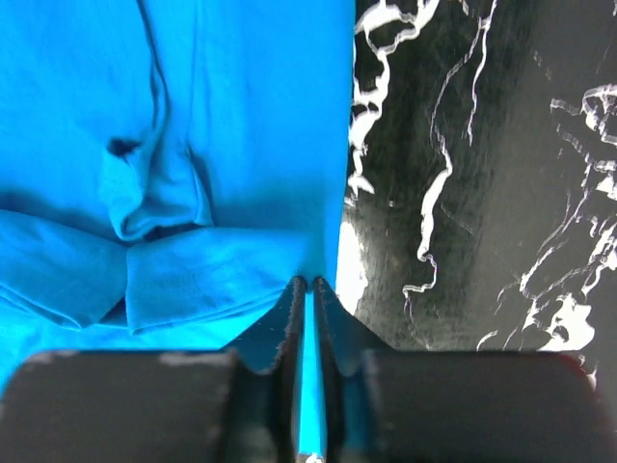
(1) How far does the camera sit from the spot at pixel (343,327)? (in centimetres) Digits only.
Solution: 9.4
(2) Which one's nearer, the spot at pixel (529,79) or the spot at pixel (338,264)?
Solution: spot at pixel (529,79)
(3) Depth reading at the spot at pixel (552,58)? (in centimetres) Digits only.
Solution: 15.5
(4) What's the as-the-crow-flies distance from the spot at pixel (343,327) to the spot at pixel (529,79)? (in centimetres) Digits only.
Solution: 14.0
